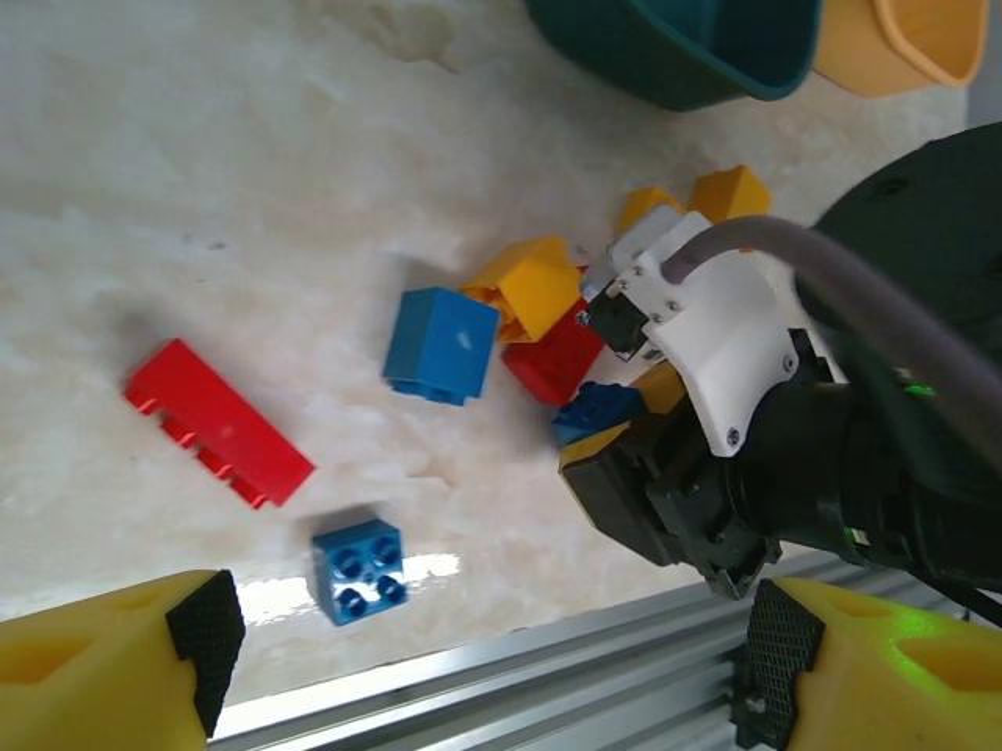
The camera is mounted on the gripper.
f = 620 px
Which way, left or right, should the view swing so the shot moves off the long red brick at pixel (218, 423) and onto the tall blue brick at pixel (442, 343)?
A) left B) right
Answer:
B
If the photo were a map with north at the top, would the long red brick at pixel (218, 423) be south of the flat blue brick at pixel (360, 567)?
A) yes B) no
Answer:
B
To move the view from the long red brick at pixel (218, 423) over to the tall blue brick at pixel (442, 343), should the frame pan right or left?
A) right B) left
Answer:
A
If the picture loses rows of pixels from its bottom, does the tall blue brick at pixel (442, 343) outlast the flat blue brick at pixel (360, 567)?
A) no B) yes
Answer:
B
